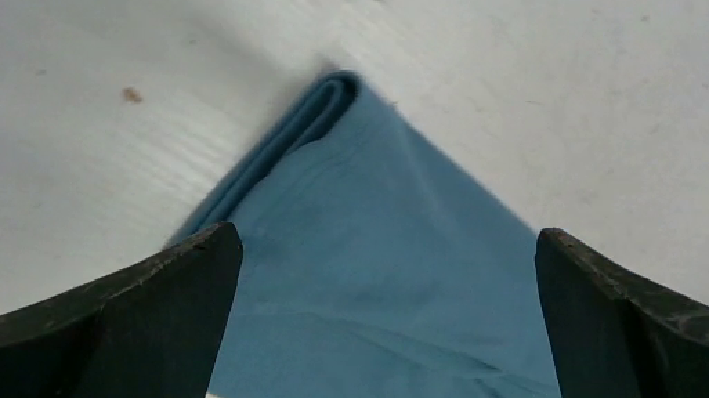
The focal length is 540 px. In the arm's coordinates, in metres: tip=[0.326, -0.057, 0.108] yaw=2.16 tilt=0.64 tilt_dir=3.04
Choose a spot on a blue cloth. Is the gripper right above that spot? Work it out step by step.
Blue cloth: at (384, 337)
Spot straight below the gripper: (297, 138)
Offset right in the image ≈ 0.041 m
Offset up in the image ≈ -0.124 m
Image right, in the arm's axes = (cos(yaw), sin(yaw)) = (cos(2.16), sin(2.16)) = (-0.556, 0.831)
Image up, in the arm's axes = (-sin(yaw), cos(yaw)) = (-0.831, -0.556)
Move = offset right · image right + offset up · image up = 0.041 · (-0.556, 0.831) + (-0.124) · (-0.831, -0.556) = (0.080, 0.103) m
Goal = tip + move = (0.326, -0.057) + (0.080, 0.103) = (0.406, 0.046) m
Length of the move = √(0.080² + 0.103²) = 0.130 m
Lined up (within 0.02 m)? 0.130 ≥ 0.02, so no
